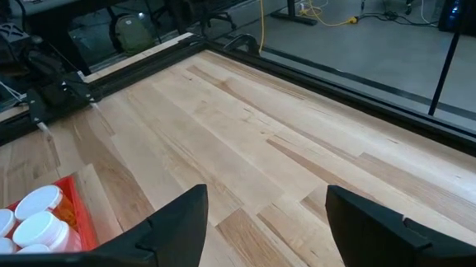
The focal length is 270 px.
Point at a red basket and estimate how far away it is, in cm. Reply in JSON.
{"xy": [65, 182], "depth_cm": 32.3}
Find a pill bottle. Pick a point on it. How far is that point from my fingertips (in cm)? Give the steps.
Where the fingertips would meet: at (272, 194), depth ≈ 10.9 cm
Pill bottle: at (41, 230), depth ≈ 25.0 cm
Ahead = object depth − fingertip depth = 25.0 − 10.9 = 14.1 cm
Right of the fingertips ≈ -20.5 cm
Down from the fingertips ≈ 5.9 cm
Straight-line distance = √(ahead² + right² + down²) = √(14.1² + (-20.5)² + 5.9²) = 25.6 cm
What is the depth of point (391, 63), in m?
2.198
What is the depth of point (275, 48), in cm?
283.7
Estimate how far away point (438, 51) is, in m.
2.213
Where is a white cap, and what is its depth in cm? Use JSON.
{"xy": [41, 200], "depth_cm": 28.6}
